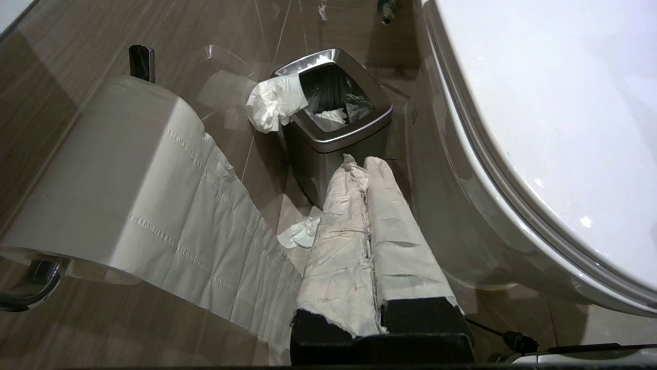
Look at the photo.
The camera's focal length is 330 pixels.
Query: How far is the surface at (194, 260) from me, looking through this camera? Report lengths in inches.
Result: 8 in
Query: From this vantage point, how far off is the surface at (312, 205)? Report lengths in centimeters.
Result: 84 cm
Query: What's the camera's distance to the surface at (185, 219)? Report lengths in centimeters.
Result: 20 cm
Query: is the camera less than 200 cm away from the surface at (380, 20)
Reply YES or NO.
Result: YES
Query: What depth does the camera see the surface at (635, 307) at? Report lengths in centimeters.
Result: 30 cm
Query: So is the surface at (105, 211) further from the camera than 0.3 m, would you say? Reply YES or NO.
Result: NO
